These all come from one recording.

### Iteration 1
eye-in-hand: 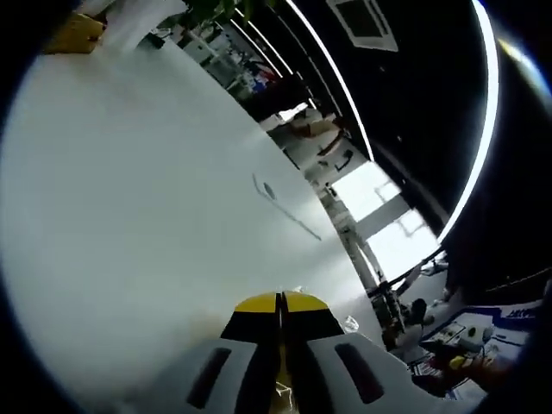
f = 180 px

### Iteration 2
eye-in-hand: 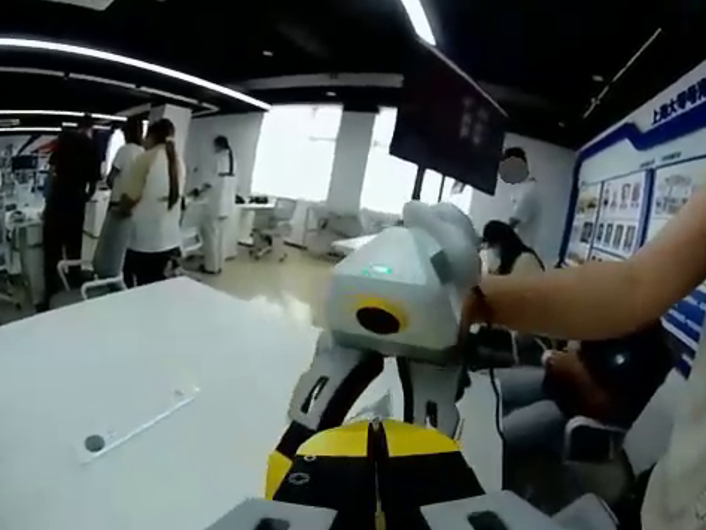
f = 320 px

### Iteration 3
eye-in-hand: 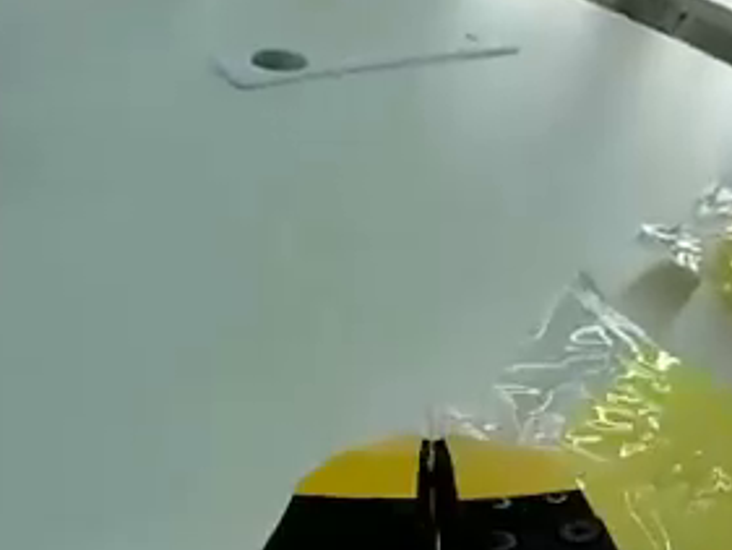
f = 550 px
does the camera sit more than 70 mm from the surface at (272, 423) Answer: Yes
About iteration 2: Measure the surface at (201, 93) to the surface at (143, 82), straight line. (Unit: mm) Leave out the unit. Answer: 1278
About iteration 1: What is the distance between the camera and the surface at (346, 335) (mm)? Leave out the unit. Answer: 53
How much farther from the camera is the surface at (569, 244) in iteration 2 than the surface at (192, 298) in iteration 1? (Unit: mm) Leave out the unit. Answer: 3411
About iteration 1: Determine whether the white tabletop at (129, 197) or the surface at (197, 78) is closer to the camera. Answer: white tabletop at (129, 197)
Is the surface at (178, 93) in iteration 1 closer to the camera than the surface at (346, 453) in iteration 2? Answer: No
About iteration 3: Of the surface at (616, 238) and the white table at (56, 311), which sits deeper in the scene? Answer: surface at (616, 238)
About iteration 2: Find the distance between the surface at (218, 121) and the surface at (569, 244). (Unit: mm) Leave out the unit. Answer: 6807
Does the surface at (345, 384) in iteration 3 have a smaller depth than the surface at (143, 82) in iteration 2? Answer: Yes
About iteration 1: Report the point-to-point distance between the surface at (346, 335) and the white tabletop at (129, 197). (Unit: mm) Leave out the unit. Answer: 152
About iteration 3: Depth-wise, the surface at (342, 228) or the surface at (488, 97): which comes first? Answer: surface at (342, 228)
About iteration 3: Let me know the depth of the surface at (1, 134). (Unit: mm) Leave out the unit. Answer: 249
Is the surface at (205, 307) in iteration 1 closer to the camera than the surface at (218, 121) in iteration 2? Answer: Yes
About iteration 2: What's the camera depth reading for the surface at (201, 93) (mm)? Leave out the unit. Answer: 4985
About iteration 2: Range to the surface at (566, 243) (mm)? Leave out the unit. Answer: 3649
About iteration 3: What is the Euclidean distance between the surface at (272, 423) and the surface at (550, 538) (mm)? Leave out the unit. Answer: 108
